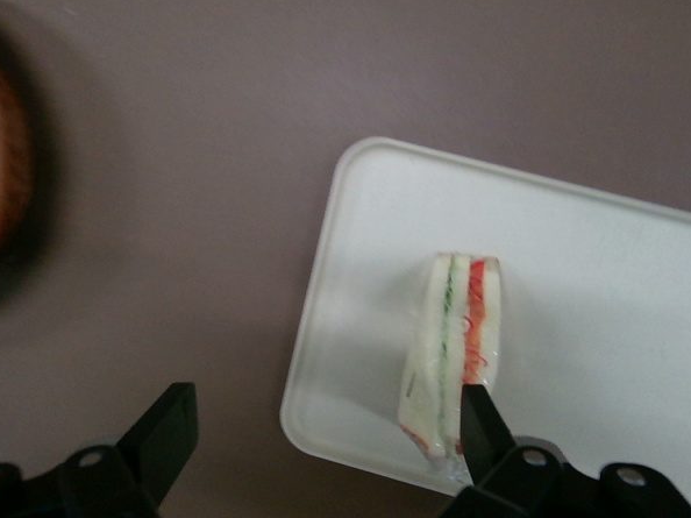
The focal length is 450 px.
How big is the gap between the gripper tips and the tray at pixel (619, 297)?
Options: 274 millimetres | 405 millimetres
274 millimetres
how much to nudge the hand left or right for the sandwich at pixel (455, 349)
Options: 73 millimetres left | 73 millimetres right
73 millimetres right
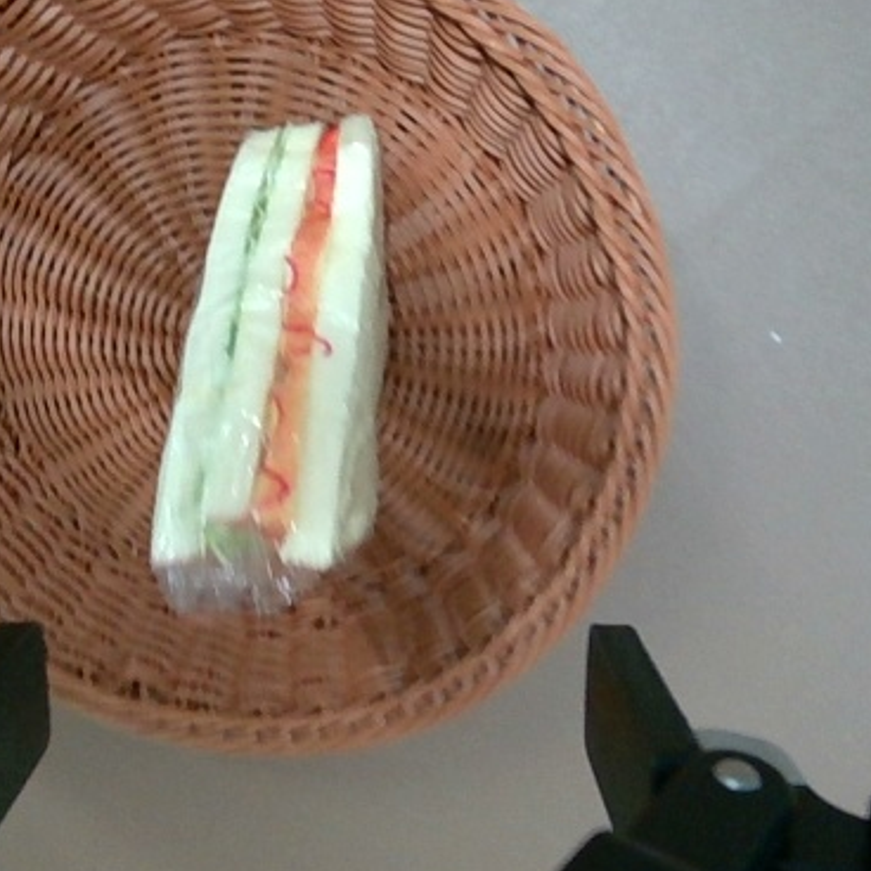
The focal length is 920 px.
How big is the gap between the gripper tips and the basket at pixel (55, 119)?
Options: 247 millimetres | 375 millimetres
247 millimetres
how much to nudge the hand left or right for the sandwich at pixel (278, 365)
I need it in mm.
19 millimetres left
